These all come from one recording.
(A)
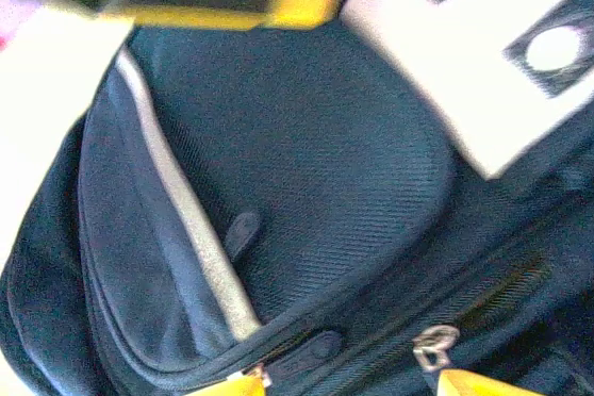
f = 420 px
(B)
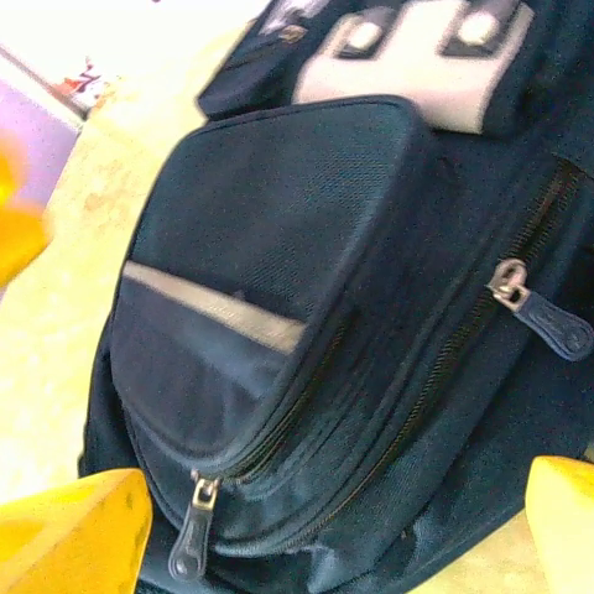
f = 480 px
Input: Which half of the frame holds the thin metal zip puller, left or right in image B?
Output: right
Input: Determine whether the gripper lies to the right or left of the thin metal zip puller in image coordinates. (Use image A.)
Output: left
